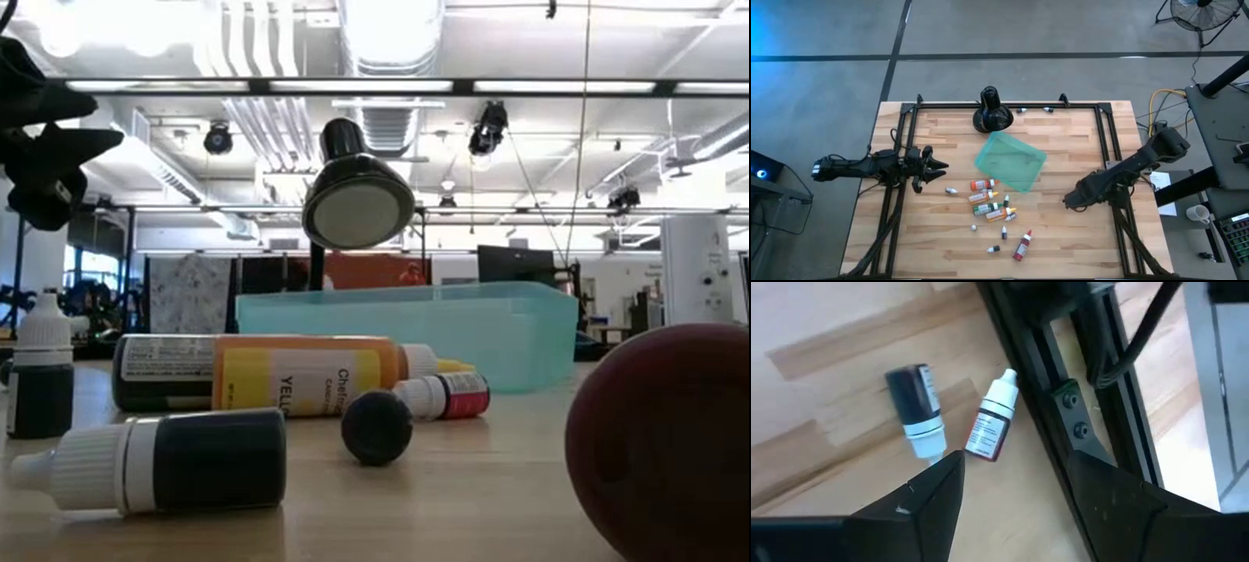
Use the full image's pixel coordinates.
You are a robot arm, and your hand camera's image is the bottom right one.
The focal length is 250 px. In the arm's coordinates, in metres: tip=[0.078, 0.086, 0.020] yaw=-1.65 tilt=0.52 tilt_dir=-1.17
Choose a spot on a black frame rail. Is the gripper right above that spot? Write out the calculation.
Black frame rail: at (1063, 399)
Spot straight below the gripper: (997, 452)
Error right in the picture ~ 0.036 m
Error up in the picture ~ 0.028 m
Picture right, in the arm's axes = (cos(yaw), sin(yaw)) = (cos(-1.65), sin(-1.65)) = (-0.079, -0.997)
Picture up, in the arm's axes = (-sin(yaw), cos(yaw)) = (0.997, -0.079)
Move = error right * picture right + error up * picture up = 0.036 * (-0.079, -0.997) + 0.028 * (0.997, -0.079) = (0.025, -0.038) m
New position = tip + move = (0.078, 0.086) + (0.025, -0.038) = (0.103, 0.048) m
Length of the move = sqrt(0.025**2 + (-0.038)**2) = 0.045 m
Lined up (within 0.02 m)? 0.045 >= 0.02, so no
